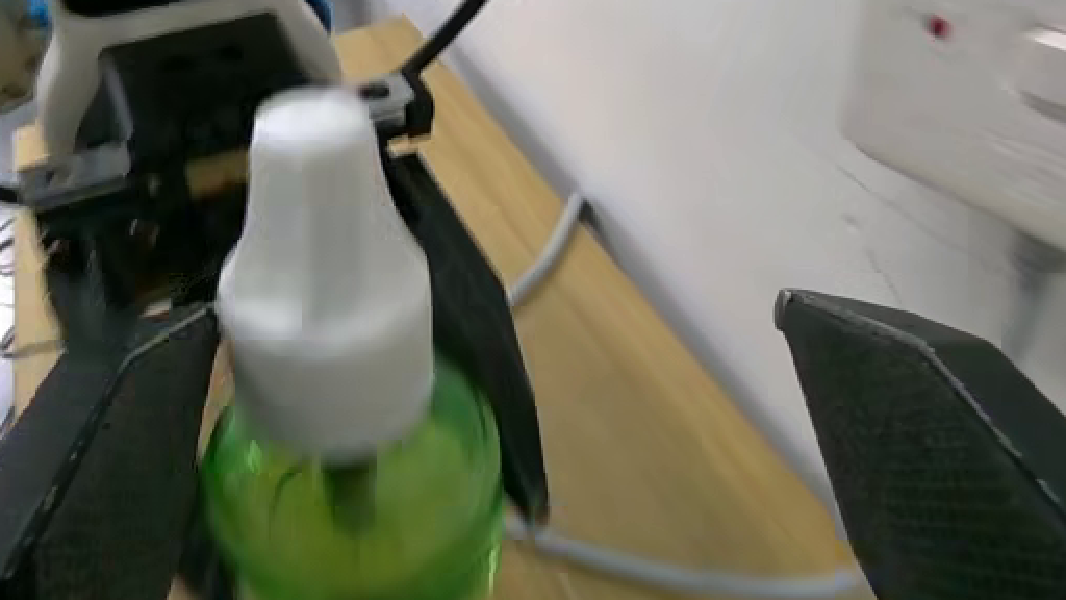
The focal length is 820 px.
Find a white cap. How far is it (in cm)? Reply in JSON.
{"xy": [325, 276], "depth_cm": 9.1}
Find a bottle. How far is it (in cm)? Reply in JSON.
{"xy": [348, 478], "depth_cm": 10.4}
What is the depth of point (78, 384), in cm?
7.5
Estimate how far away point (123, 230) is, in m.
0.142
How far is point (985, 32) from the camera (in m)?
0.162
